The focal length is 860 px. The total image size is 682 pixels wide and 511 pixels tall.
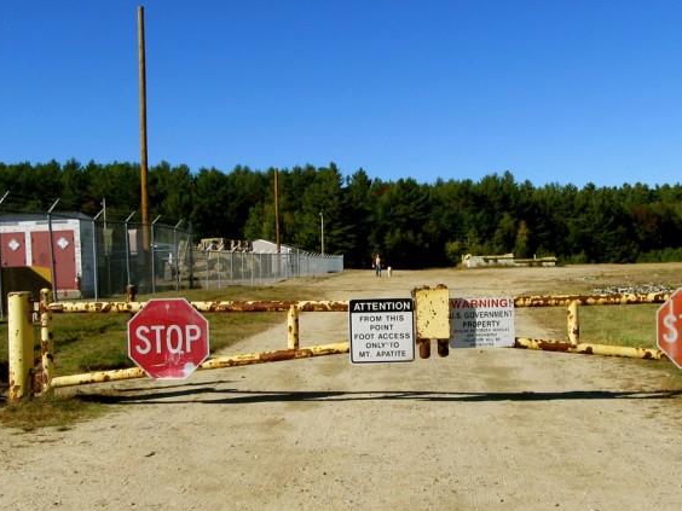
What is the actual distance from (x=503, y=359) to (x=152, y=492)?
7131 mm

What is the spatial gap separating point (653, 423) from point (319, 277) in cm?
5809

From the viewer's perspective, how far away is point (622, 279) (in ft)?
149

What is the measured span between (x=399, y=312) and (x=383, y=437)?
1.51m

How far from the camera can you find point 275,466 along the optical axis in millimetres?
6009

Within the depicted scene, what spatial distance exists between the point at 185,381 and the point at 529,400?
396cm

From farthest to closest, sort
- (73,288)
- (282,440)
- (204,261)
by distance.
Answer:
(204,261), (73,288), (282,440)

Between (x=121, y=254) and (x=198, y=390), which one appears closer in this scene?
(x=198, y=390)

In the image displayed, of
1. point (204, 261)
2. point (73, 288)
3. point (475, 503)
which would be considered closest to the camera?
point (475, 503)

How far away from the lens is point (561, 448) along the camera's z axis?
6357 mm

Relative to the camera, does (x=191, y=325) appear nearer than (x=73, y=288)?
Yes

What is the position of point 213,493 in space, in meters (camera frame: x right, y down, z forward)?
(-0.80, 1.50, 5.40)

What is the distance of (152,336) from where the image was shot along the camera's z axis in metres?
8.01

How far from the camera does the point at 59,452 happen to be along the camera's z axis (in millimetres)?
6550

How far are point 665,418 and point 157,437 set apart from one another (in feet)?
14.3

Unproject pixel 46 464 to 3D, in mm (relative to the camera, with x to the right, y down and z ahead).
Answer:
(-2118, 1506, 6186)

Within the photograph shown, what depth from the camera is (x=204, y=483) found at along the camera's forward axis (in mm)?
5624

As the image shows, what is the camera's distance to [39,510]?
200 inches

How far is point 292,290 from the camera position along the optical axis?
37842mm

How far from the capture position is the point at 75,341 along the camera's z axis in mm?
13302

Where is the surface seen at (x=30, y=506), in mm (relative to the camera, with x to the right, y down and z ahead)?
(-1861, 1510, 5160)

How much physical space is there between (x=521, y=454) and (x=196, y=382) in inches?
186

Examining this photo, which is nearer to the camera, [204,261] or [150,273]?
[150,273]
